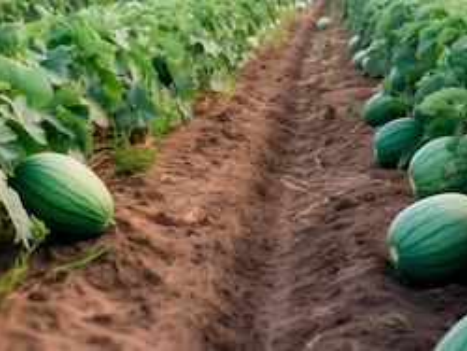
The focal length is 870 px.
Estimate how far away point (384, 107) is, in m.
6.754
